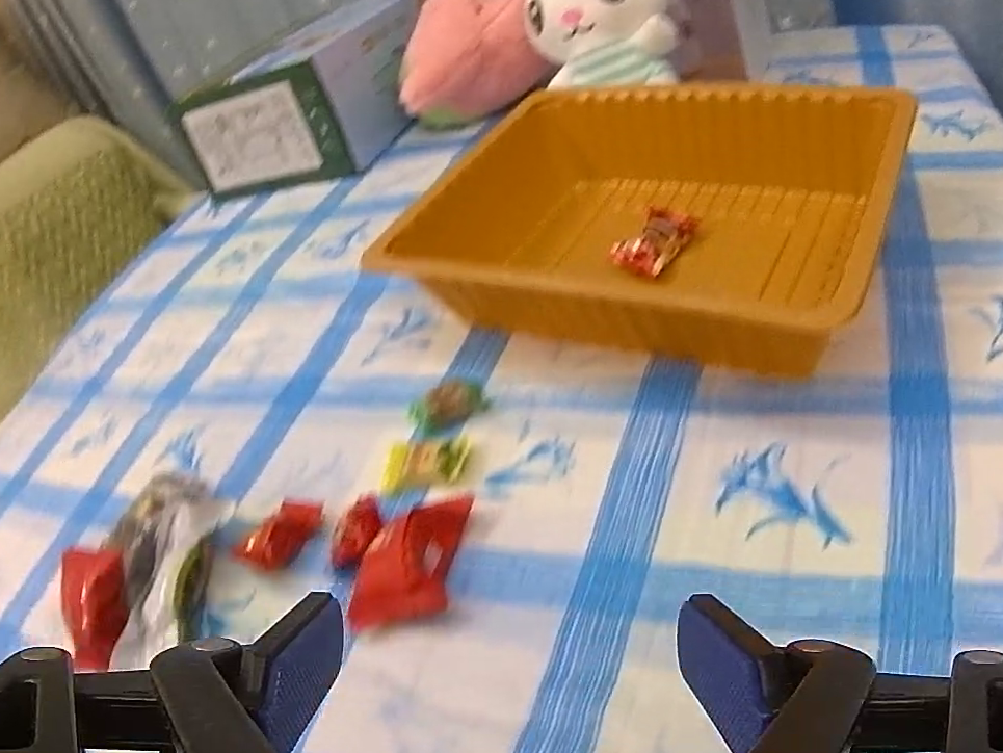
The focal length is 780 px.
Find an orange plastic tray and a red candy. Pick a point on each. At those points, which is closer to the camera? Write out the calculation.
Orange plastic tray: at (786, 179), depth ≈ 44.9 cm
Red candy: at (399, 577), depth ≈ 31.1 cm
Compare the depths: 31.1 < 44.9
Answer: red candy
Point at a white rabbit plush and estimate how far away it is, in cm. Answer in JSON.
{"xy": [596, 9], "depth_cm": 50.7}
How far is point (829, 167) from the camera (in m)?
0.428
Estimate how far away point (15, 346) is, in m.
1.276
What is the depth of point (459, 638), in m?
0.309
